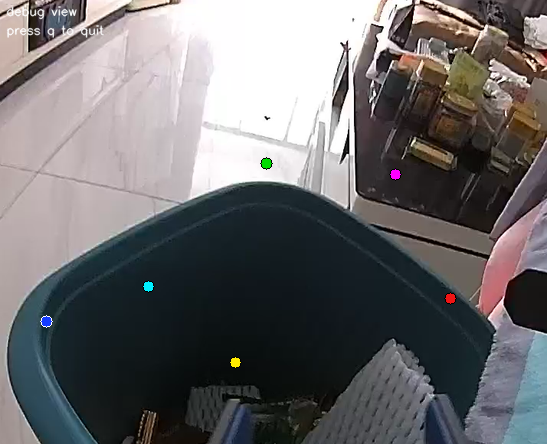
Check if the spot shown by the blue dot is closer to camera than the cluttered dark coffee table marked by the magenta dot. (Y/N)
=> Y
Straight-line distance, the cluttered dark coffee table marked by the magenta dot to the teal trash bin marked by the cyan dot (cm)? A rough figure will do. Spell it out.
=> seventy-one centimetres
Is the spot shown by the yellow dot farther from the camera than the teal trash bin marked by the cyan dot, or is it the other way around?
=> the spot shown by the yellow dot
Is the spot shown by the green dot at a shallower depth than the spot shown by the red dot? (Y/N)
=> N
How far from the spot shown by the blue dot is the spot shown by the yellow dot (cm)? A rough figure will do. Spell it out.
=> fifteen centimetres
